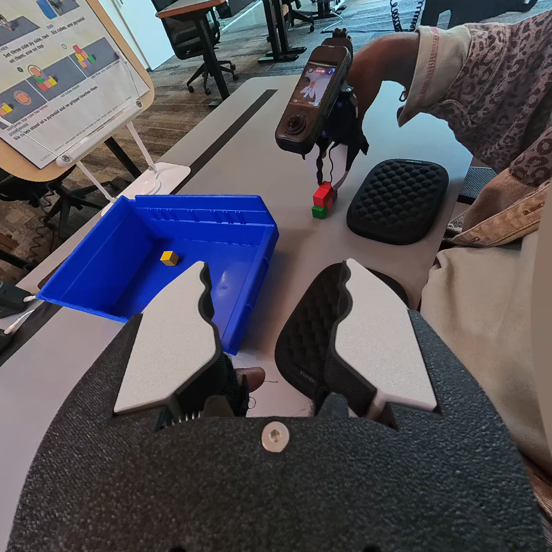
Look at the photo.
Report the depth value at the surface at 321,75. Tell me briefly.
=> The depth of the surface at 321,75 is 9.6 inches.
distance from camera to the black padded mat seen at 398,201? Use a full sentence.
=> The z-distance from the camera to the black padded mat seen at 398,201 is 14.5 inches.
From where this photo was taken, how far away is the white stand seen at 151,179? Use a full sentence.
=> The white stand seen at 151,179 appears at a camera distance of 24.6 inches.
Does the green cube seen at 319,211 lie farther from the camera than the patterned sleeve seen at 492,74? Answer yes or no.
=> yes
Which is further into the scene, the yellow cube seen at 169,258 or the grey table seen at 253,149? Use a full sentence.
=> Checking the yellow cube seen at 169,258 against the grey table seen at 253,149, the farther from the camera turns out to be the grey table.
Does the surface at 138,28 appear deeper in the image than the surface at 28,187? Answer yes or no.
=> yes
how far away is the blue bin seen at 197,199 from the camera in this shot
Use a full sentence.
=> The blue bin seen at 197,199 lies at roughly 14.5 inches from the camera.
